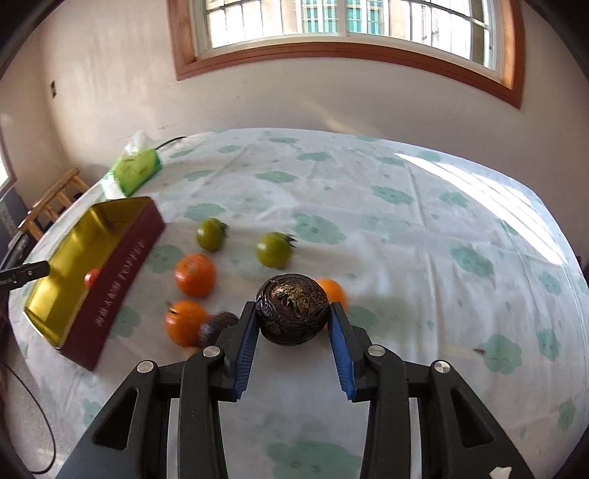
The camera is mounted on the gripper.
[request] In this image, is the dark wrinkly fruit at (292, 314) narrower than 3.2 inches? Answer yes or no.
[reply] Yes.
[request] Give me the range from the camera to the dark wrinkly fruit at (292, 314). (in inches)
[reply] 4 inches.
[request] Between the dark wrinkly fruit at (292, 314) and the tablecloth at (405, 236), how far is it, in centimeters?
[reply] 21 centimeters.
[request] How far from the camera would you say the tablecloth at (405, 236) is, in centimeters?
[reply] 25 centimeters.
